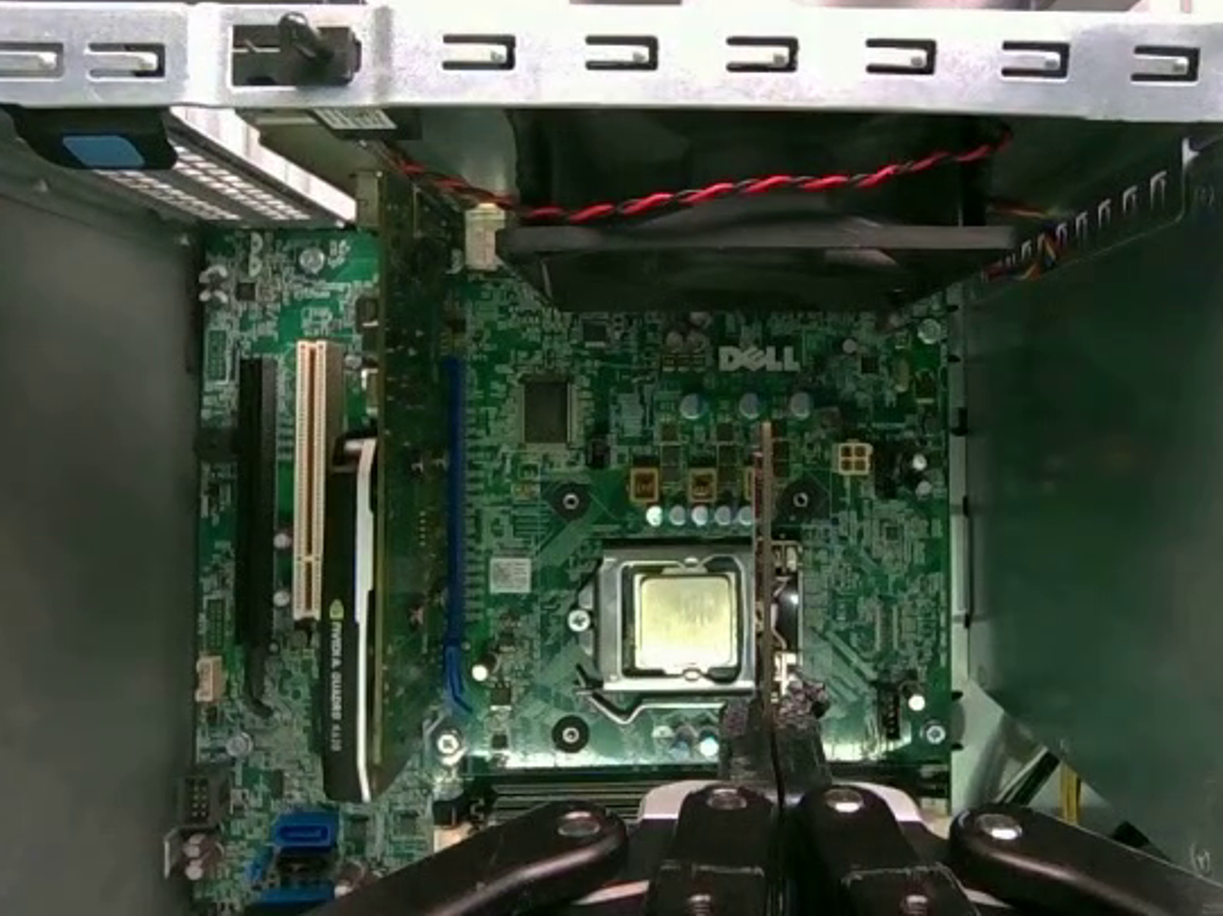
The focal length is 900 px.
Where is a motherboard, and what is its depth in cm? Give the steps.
Position in the image: (500, 559)
Opposite edges: (200, 555), (948, 555)
Apparent size = 948 − 200 = 748 px
Physical size ≈ 24.3 cm
Distance = focal length × physical size / apparent size = 900 × 24.3 / 748 = 29.2 cm
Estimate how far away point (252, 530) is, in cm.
27.9
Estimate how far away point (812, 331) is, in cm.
29.8
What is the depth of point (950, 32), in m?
0.14
